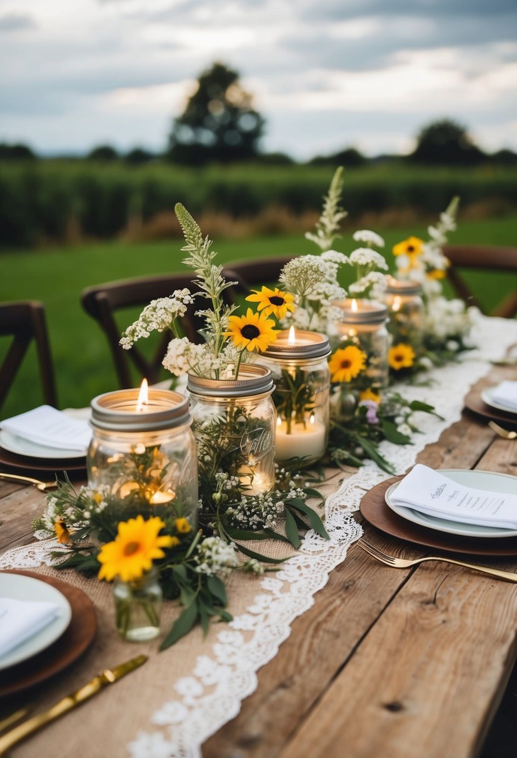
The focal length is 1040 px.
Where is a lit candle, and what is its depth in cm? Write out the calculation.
Location: (300, 439)
Edge pixels: (275, 444), (326, 434)
Apparent size = √((326 − 275)² + (444 − 434)²) = 52 px
True size ≈ 6.0 cm
Depth = focal length × true size / apparent size = 1040 × 6.0 / 52 = 120.0 cm
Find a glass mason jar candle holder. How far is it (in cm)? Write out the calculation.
Location: (234, 432)
Edge pixels: (236, 500), (240, 367)
Apparent size = √((240 − 236)² + (500 − 367)²) = 133 px
True size ≈ 13.7 cm
Depth = focal length × true size / apparent size = 1040 × 13.7 / 133 = 107.1 cm
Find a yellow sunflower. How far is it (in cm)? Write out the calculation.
Location: (133, 548)
Edge pixels: (98, 576), (164, 525)
Apparent size = √((164 − 98)² + (576 − 525)²) = 83 px
True size ≈ 7.1 cm
Depth = focal length × true size / apparent size = 1040 × 7.1 / 83 = 89.0 cm
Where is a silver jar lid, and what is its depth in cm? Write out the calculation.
Location: (144, 421)
Edge pixels: (91, 412), (188, 409)
Apparent size = √((188 − 91)² + (412 − 409)²) = 97 px
True size ≈ 8.8 cm
Depth = focal length × true size / apparent size = 1040 × 8.8 / 97 = 94.4 cm
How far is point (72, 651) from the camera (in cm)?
87.0
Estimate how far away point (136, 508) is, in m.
0.959
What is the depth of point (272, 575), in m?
0.991
